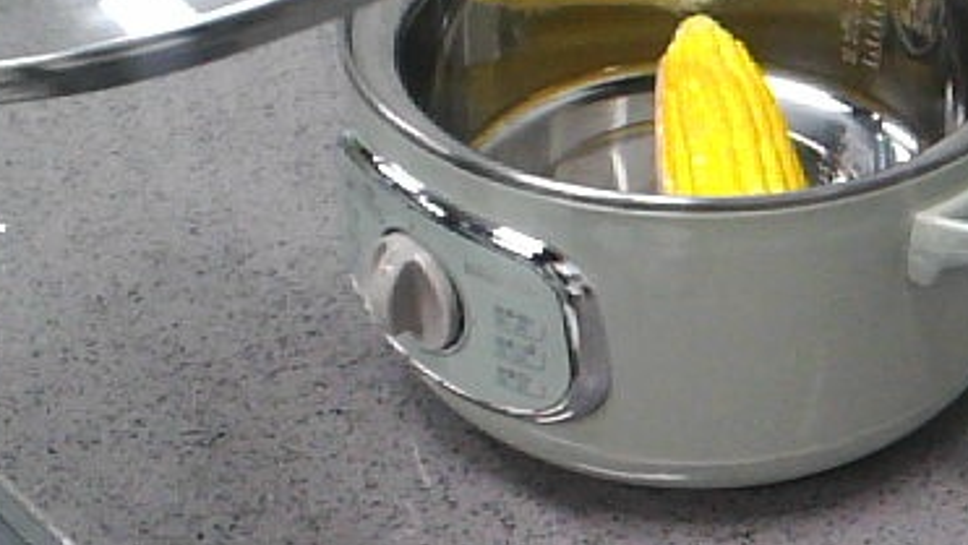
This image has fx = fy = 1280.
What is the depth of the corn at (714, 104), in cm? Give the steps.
Real size ≈ 4.5 cm
Edges: (656, 104), (776, 104)
Apparent size = 776 - 656 = 120 px
Depth = focal length * real size / apparent size = 1280 * 4.5 / 120 = 48.0 cm
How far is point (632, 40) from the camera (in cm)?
52.7
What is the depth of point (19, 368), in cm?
49.6
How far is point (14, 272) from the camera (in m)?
0.539
